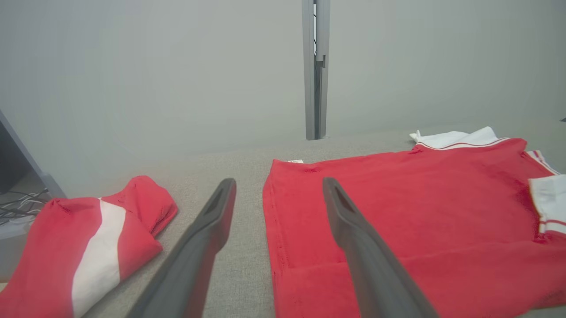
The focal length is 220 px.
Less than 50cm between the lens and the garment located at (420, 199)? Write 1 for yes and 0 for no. 1
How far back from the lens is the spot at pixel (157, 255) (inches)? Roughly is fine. Roughly 9in from the viewpoint.
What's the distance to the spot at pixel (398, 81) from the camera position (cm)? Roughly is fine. Estimated at 68cm.
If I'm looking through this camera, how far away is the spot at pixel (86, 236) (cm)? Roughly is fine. It's 24cm away.
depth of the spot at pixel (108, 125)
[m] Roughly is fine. Roughly 0.67m from the viewpoint.
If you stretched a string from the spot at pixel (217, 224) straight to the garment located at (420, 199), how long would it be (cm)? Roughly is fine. About 26cm apart.
